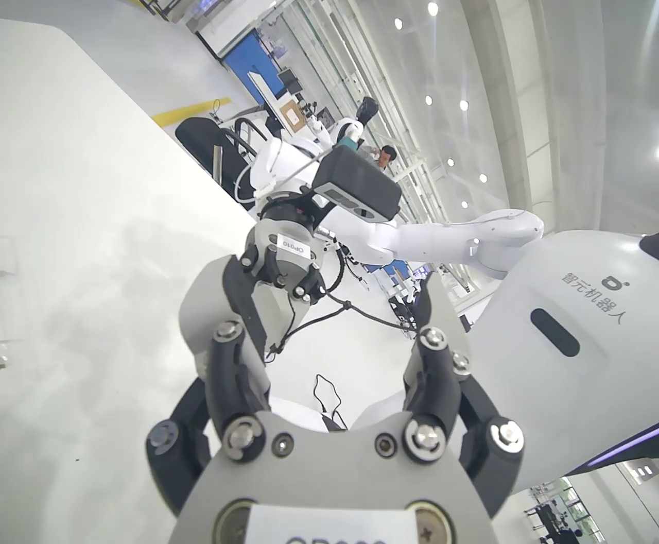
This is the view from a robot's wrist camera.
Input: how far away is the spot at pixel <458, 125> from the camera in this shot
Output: Approximately 474 cm.
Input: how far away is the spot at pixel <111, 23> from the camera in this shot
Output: Approximately 194 cm.
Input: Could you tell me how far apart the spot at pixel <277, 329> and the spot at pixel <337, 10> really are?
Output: Approximately 608 cm.
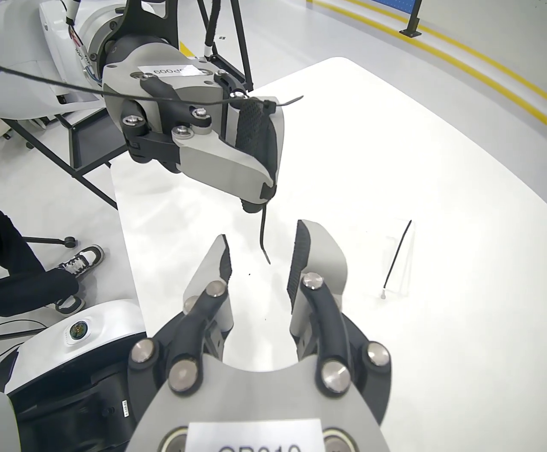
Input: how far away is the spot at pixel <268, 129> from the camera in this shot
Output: Approximately 10 cm.
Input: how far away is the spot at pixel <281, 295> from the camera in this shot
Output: Approximately 26 cm.
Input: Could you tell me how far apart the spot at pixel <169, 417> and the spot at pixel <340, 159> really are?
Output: Approximately 37 cm.
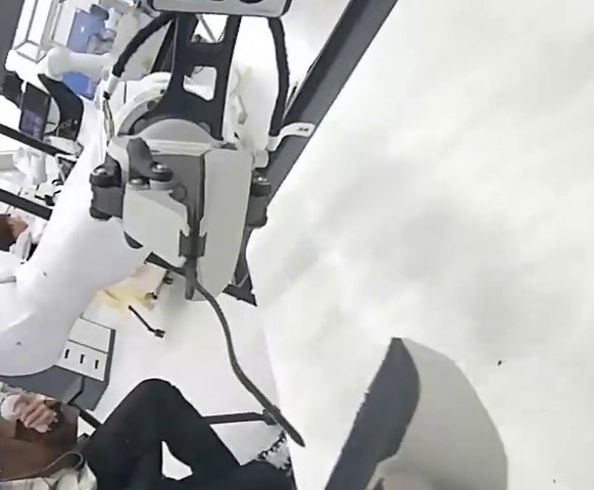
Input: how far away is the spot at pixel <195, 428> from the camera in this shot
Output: Approximately 100 cm.
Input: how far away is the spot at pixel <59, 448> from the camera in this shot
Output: Approximately 102 cm.
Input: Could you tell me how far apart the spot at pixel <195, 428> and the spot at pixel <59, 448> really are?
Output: Approximately 34 cm.
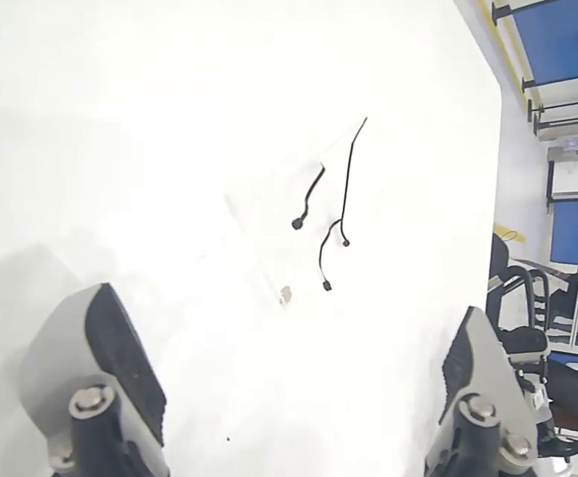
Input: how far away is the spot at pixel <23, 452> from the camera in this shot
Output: Approximately 12 cm.
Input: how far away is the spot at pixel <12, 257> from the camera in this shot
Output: Approximately 13 cm.
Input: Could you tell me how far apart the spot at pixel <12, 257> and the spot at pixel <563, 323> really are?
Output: Approximately 259 cm.
